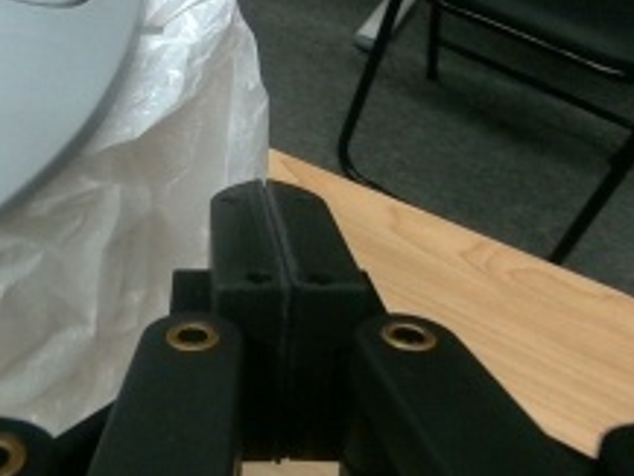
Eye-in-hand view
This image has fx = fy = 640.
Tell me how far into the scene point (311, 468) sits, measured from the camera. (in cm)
The depth of point (311, 468) is 32.2 cm.
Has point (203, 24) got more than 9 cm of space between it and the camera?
yes
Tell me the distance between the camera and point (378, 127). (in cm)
The camera is separated from point (378, 127) by 139.7 cm.
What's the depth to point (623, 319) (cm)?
The scene depth at point (623, 319) is 40.9 cm.
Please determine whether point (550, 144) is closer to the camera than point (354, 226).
no
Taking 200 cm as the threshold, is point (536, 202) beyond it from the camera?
no
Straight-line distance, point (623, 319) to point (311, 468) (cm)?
In the real scene, point (623, 319) and point (311, 468) are separated by 20.9 cm, point to point.
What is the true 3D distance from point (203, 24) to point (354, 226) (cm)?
Taking depth into account, point (203, 24) and point (354, 226) are 29.6 cm apart.
